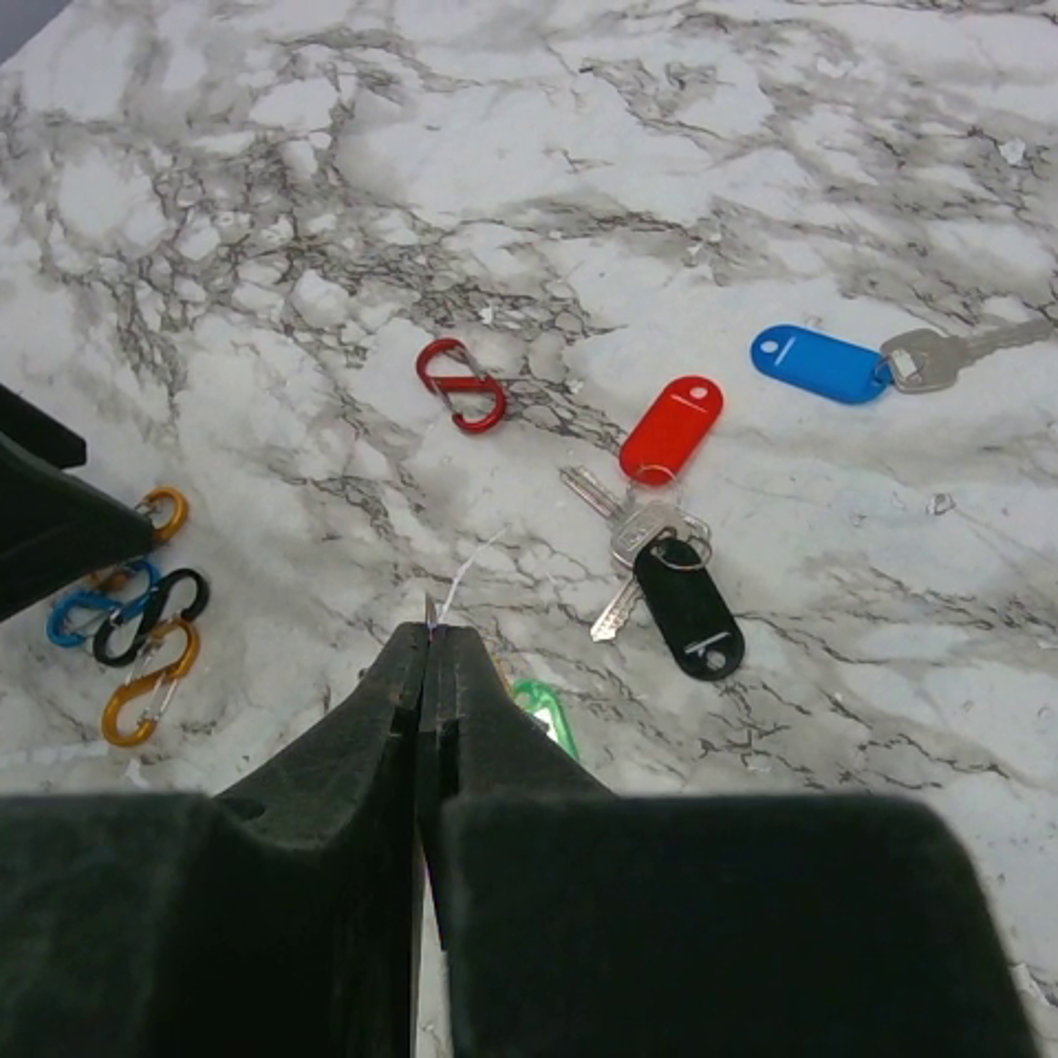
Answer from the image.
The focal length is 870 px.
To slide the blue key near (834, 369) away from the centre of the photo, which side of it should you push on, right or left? left
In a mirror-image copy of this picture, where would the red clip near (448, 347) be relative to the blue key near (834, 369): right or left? right
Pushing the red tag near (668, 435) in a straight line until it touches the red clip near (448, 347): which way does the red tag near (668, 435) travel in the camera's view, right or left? left
